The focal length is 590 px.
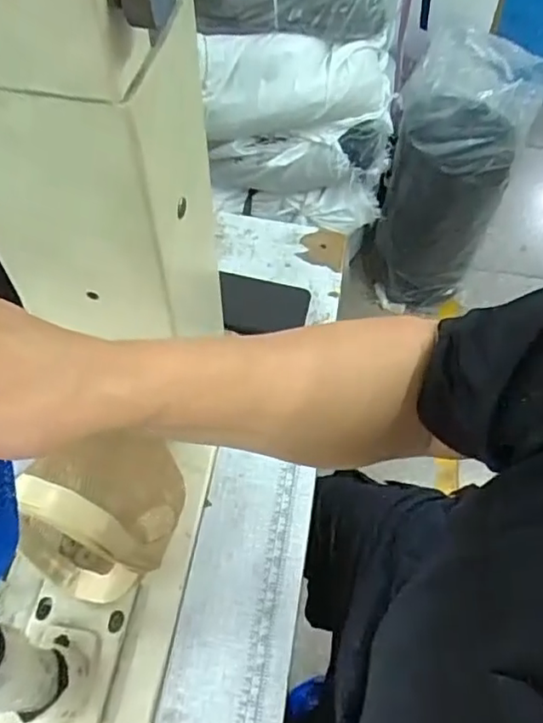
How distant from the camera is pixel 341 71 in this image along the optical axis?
1.142m

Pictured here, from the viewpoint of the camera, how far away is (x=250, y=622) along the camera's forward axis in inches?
24.33

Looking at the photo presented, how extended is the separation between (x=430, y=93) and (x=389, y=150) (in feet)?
0.607

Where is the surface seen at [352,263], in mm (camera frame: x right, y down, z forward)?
(220, -266, 1577)

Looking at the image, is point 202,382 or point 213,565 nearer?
point 202,382

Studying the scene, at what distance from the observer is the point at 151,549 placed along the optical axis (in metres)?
0.557

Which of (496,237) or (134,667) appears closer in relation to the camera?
(134,667)

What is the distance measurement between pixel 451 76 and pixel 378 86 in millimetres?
149

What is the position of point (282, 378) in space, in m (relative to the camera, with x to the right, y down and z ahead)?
(0.006, 0.008, 0.308)

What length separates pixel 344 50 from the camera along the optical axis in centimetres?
110.6

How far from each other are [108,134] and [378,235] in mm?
1239

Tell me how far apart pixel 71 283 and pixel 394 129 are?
1.044 meters

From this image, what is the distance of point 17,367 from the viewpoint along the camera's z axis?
22.7 cm

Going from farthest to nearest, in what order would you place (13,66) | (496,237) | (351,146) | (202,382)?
(496,237)
(351,146)
(13,66)
(202,382)

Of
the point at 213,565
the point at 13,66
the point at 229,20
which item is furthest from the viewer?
the point at 229,20

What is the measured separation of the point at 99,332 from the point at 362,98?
0.910 meters

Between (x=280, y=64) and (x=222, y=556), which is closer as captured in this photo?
(x=222, y=556)

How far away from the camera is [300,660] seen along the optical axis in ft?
4.140

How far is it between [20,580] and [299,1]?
3.362ft

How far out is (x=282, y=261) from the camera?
2.816ft

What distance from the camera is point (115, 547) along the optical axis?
52.7cm

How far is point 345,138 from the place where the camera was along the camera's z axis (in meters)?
1.263

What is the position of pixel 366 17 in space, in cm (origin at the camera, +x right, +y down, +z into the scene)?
(17.7, -64.3, 105.7)
